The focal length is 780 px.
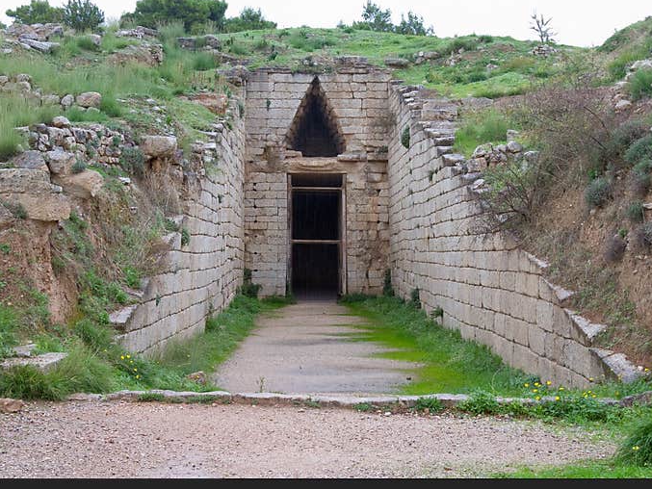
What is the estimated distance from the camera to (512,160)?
11715 millimetres

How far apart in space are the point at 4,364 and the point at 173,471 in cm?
252

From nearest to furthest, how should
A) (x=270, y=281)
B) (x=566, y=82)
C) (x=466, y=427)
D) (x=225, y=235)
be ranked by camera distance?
1. (x=466, y=427)
2. (x=566, y=82)
3. (x=225, y=235)
4. (x=270, y=281)

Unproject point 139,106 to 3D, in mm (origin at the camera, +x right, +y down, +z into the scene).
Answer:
(-3203, -2370, 13299)

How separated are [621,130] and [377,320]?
8730 millimetres

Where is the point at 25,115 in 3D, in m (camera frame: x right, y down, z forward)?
(-3.88, -1.67, 10.03)

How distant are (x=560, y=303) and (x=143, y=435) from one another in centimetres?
494

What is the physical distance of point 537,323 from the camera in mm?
9400

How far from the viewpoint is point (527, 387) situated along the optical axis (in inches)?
331

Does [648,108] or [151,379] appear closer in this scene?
[151,379]

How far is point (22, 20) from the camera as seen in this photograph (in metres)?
33.0

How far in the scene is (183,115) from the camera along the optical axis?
594 inches

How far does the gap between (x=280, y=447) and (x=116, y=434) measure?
4.01 ft

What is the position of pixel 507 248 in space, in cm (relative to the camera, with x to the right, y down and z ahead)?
(246, 6, 1053)

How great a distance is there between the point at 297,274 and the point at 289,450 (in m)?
20.0

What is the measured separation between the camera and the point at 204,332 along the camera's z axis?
1337cm

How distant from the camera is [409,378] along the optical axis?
10.1 m

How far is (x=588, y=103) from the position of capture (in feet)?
33.7

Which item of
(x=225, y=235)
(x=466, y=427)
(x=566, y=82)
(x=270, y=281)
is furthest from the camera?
(x=270, y=281)

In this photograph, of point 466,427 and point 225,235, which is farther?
point 225,235

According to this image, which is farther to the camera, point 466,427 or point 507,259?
point 507,259

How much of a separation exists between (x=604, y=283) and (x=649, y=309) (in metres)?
0.91

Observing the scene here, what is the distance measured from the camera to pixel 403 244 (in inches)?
722
